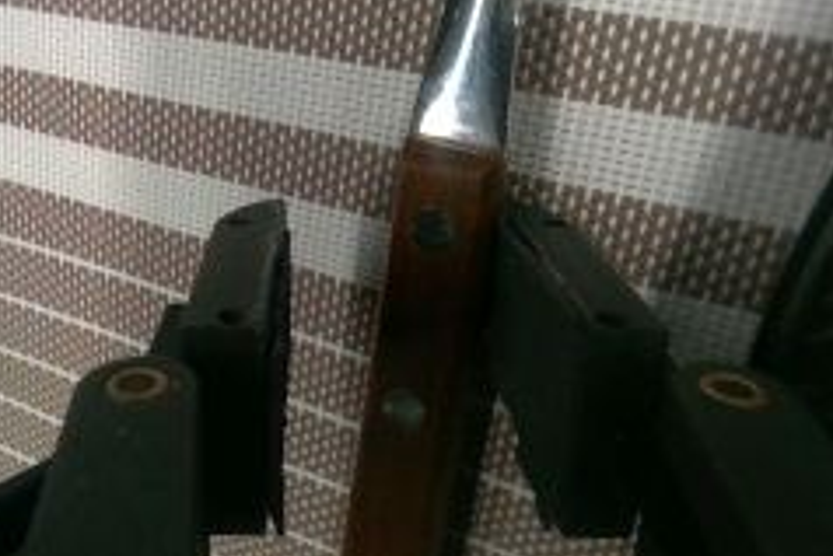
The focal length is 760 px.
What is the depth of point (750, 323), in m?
0.097
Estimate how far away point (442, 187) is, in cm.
8.6
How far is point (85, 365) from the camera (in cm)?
15.6
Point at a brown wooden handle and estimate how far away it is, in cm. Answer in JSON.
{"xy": [428, 354], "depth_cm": 9.1}
